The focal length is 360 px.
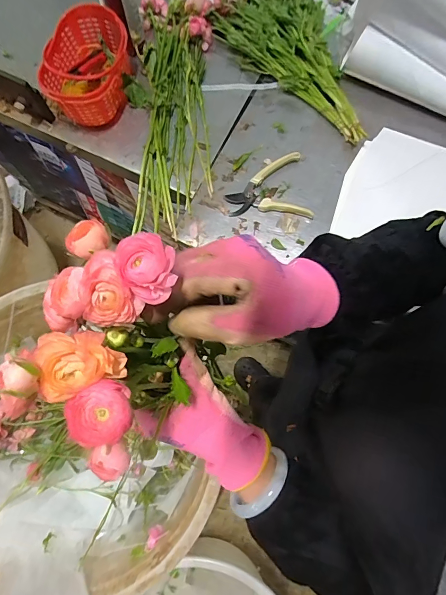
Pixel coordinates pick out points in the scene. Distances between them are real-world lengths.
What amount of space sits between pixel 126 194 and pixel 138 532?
88.6 cm

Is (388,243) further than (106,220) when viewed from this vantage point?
No

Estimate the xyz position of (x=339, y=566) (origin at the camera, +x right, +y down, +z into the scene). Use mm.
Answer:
(99, 227, 291)

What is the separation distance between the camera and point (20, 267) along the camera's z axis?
1135mm

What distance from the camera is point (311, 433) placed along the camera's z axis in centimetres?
44.2

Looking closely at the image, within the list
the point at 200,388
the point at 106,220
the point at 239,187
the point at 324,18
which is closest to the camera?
the point at 200,388

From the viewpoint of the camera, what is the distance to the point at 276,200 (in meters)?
0.702

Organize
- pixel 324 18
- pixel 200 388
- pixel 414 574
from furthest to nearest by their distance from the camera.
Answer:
1. pixel 324 18
2. pixel 200 388
3. pixel 414 574

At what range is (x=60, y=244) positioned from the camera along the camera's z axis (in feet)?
5.367

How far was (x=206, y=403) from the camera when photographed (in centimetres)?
29.0

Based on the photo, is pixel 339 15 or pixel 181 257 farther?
pixel 339 15

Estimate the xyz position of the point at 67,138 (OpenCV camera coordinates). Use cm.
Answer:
(-32.5, -33.1, 77.3)

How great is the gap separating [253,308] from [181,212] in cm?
52.6

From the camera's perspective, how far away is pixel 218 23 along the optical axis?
0.812 meters

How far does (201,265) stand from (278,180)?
1.781 ft

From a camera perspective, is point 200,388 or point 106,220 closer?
point 200,388

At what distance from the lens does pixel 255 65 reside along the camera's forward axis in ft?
2.642

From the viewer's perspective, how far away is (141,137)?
0.770 meters

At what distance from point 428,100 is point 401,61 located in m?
0.093

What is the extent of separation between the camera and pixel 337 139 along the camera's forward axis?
746mm

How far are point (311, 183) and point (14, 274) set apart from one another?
36.42 inches

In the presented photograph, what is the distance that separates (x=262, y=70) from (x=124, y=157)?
35.4 centimetres

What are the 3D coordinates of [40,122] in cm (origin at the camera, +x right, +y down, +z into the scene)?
(-38.4, -36.5, 77.8)
